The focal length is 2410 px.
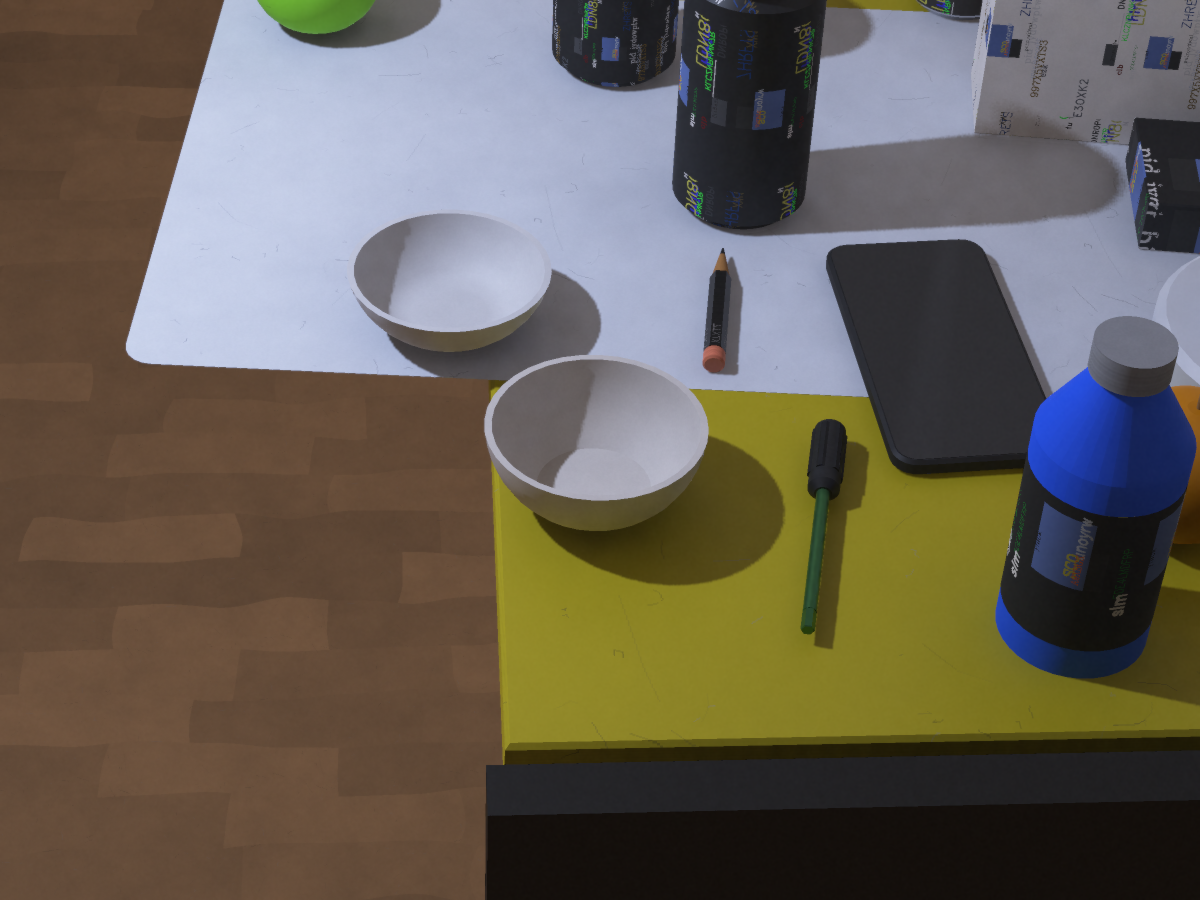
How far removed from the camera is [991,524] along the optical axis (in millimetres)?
990

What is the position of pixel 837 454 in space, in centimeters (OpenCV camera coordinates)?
(9.8, 0.2, 99.9)

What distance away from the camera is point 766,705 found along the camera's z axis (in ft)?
2.982

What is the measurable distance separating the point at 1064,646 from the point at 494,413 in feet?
0.803

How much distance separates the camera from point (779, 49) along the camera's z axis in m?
1.070

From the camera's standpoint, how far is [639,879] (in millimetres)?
742

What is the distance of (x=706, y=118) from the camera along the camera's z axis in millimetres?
1100

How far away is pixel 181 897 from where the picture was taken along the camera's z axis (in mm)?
1932

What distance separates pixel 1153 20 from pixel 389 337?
402mm

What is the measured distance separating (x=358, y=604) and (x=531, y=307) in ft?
3.874

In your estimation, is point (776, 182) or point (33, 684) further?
point (33, 684)

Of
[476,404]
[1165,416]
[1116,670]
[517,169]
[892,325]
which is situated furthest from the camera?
[476,404]

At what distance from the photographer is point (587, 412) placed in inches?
39.83

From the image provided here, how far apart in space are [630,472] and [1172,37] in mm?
374

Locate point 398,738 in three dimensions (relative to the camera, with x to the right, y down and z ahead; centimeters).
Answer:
(-17.3, 24.8, 206.9)

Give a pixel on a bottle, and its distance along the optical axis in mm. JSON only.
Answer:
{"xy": [1098, 507], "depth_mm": 869}

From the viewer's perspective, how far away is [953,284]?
1.099 meters

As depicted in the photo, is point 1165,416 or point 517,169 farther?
point 517,169
